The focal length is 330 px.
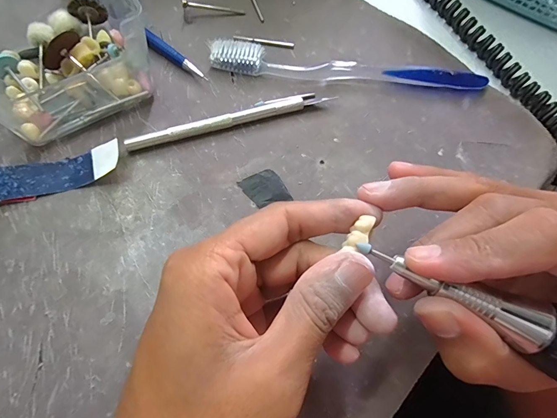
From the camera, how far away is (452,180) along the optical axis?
146 millimetres

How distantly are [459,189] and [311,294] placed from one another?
7.7cm

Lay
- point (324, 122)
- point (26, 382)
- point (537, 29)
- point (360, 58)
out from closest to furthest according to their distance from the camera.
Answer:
point (26, 382), point (324, 122), point (360, 58), point (537, 29)

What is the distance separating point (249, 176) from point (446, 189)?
0.106 metres

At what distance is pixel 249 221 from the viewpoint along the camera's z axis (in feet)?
0.434

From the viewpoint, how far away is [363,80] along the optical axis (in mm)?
238

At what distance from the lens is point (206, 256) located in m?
0.118

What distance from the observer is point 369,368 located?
0.171 meters

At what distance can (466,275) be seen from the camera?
11.7 centimetres

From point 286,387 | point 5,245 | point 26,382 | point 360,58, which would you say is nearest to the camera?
point 286,387

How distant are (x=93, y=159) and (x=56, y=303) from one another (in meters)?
0.082

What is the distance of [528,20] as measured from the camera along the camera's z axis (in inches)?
11.07

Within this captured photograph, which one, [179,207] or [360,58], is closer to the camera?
[179,207]

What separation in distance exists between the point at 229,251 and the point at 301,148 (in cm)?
11.1

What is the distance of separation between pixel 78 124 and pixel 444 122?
237 millimetres

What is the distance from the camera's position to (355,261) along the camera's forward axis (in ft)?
0.401

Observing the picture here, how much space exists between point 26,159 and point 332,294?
0.194 metres

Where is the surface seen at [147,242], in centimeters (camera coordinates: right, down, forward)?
(-7.4, 1.9, 18.1)

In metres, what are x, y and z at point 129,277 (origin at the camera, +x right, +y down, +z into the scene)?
(-0.080, 0.037, 0.173)

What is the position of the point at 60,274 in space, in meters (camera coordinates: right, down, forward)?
(-0.116, 0.035, 0.170)

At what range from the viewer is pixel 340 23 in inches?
10.14

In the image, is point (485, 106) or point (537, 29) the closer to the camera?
point (485, 106)
